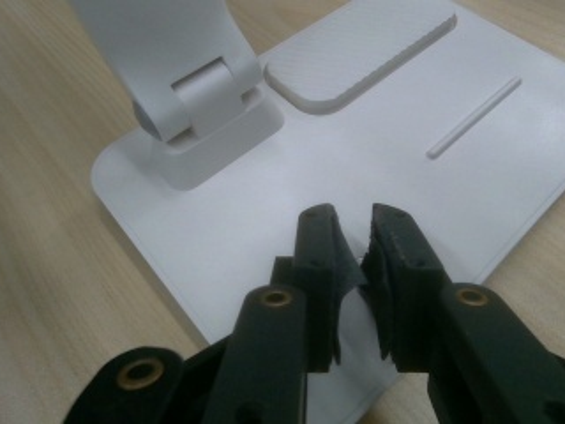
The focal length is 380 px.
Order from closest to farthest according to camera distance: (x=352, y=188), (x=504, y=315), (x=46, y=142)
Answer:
(x=504, y=315) → (x=352, y=188) → (x=46, y=142)

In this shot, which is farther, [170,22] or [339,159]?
[339,159]

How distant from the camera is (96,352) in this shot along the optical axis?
0.122 metres

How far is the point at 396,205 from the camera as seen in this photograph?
119 millimetres

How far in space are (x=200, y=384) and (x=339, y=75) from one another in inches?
4.67

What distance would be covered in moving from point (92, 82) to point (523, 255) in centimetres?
19.9

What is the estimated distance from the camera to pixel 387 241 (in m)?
0.082

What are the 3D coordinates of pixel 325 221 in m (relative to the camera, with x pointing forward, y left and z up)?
(0.089, -0.010, -0.002)

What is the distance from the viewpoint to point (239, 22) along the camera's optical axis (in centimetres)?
20.8

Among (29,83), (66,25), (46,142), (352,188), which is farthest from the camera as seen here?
(66,25)

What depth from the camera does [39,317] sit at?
0.427 feet

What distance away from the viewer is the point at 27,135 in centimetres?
17.5

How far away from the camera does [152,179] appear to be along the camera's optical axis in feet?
0.436

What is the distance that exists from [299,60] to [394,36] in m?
0.041

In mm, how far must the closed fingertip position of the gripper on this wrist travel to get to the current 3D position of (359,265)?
17

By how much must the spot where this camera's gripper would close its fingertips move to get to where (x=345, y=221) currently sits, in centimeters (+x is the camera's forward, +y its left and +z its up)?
(0.7, -0.1, 0.6)

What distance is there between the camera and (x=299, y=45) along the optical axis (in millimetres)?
156

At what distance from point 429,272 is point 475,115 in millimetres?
90

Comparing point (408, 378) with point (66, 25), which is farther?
point (66, 25)

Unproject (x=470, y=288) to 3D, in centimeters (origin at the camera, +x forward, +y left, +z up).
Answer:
(6.8, -3.5, -1.4)

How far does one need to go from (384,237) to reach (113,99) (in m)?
0.150

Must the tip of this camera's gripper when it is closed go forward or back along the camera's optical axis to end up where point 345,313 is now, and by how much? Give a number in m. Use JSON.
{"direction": "back", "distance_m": 0.021}

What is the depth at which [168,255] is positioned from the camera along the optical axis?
4.65 inches

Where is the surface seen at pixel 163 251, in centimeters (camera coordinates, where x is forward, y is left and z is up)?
(11.9, 3.6, -1.2)

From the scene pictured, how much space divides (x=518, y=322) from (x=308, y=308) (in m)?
0.036

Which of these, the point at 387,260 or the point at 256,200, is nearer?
the point at 387,260

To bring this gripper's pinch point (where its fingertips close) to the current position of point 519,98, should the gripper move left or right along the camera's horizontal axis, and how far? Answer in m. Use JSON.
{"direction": "right", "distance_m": 0.071}
